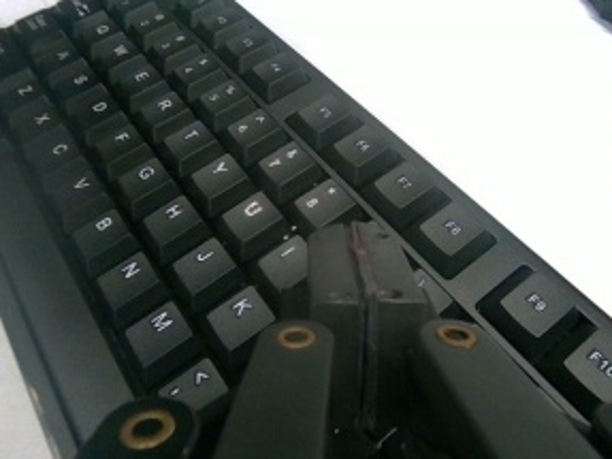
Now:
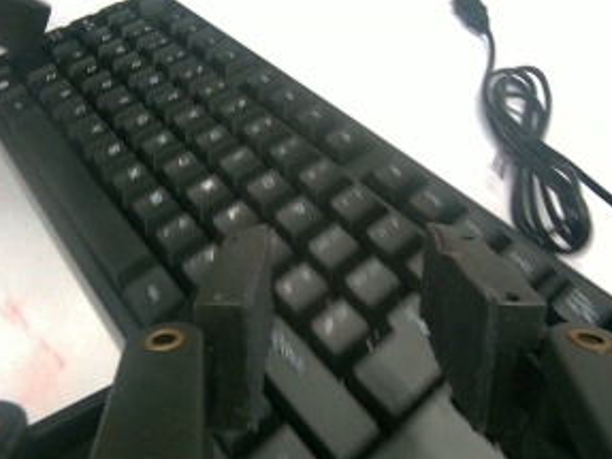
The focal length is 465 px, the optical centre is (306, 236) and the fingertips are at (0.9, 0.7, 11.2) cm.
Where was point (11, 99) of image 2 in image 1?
out of view
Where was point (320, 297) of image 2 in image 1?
out of view
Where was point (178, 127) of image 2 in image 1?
[197, 189]
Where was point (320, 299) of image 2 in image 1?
out of view
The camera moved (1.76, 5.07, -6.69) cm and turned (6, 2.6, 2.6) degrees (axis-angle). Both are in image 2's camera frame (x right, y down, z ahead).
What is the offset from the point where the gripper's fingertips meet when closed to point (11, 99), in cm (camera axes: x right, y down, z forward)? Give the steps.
Same point in image 1: out of view, so can't triangulate
Depth ≈ 22.9 cm
Right of the camera ≈ -14.7 cm
Down from the camera ≈ -6.8 cm
Offset = (right, down, depth) − fingertips = (-14.7, -6.8, 22.9) − (0.9, 0.7, 11.2) = (-15.6, -7.5, 11.7) cm
Between the fingers? no
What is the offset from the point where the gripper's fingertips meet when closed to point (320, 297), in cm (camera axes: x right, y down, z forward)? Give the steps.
Same point in image 1: out of view, so can't triangulate
Depth ≈ 15.1 cm
Right of the camera = (x − centre x) × depth ÷ focal length = (320 − 306) × 15.1 ÷ 465 = 0.5 cm
Down from the camera = (y − centre y) × depth ÷ focal length = (297 − 236) × 15.1 ÷ 465 = 2.0 cm
Offset = (right, down, depth) − fingertips = (0.5, 2.0, 15.1) − (0.9, 0.7, 11.2) = (-0.4, 1.3, 3.9) cm
Between the fingers? no
